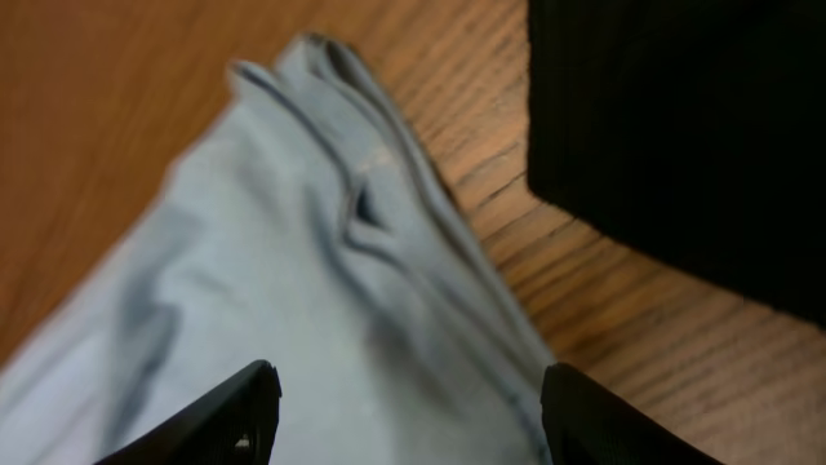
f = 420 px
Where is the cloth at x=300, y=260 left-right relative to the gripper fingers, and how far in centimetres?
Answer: left 4.0
